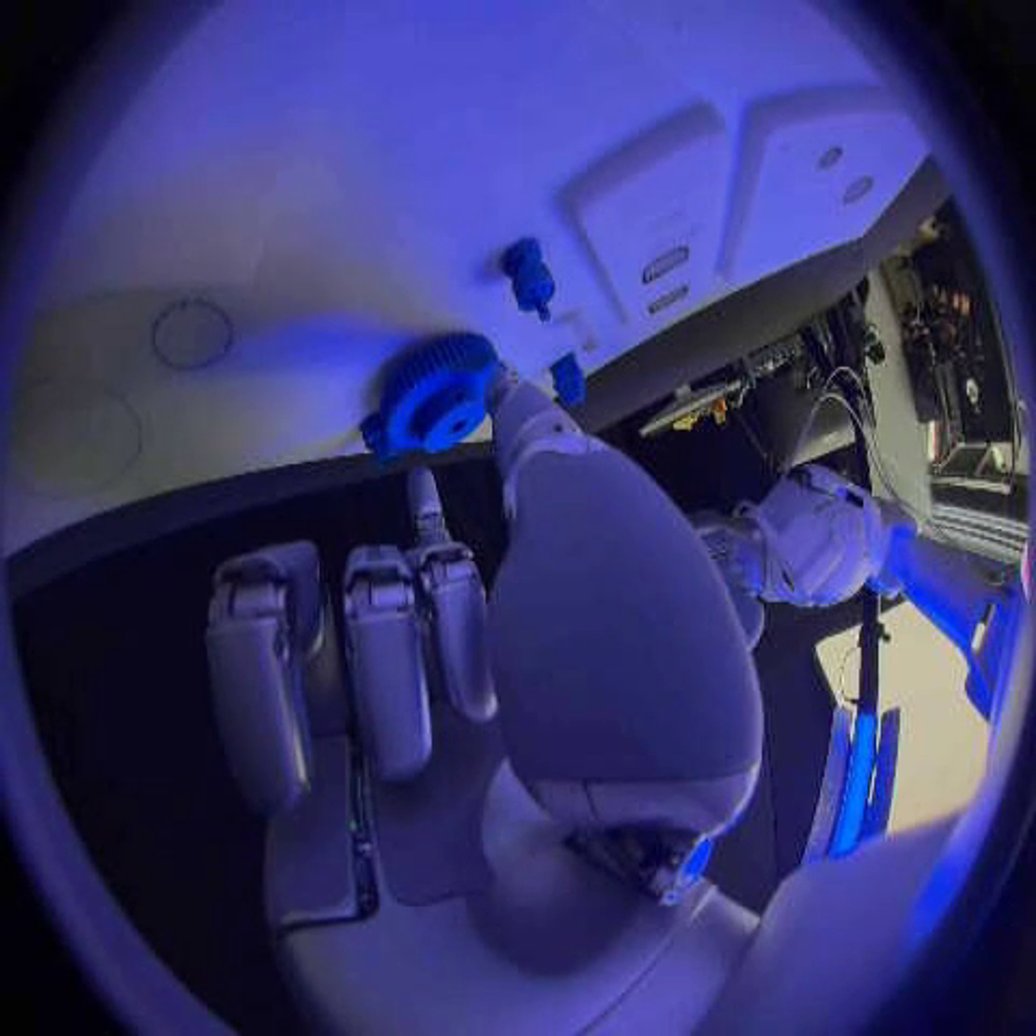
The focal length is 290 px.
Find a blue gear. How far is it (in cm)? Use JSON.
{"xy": [432, 398], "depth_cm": 12.0}
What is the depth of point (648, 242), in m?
0.09
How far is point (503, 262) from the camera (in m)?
0.09
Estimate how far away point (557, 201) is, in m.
0.07
